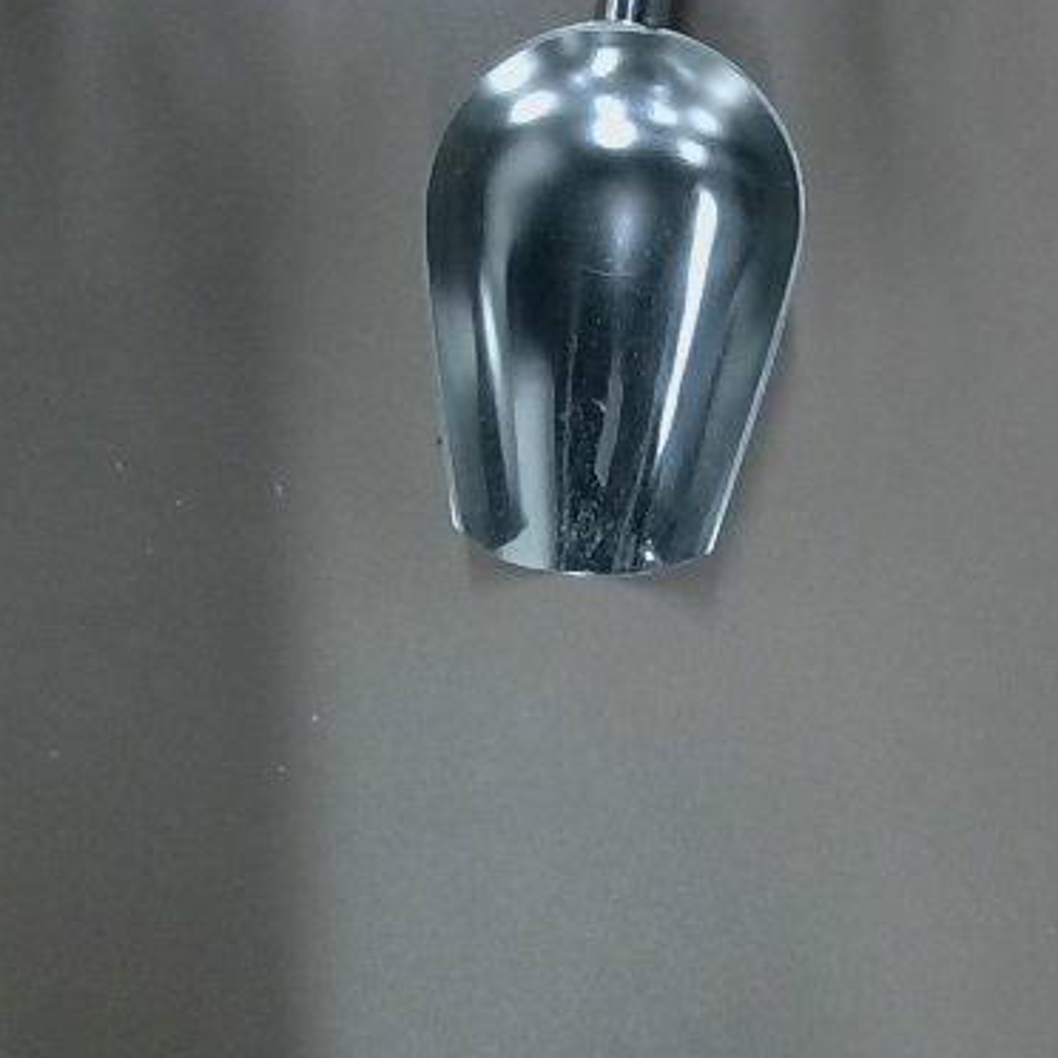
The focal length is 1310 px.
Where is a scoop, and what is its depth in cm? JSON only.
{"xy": [612, 334], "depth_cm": 34.1}
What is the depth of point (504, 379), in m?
0.342
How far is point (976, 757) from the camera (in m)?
0.376
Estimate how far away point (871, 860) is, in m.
0.373
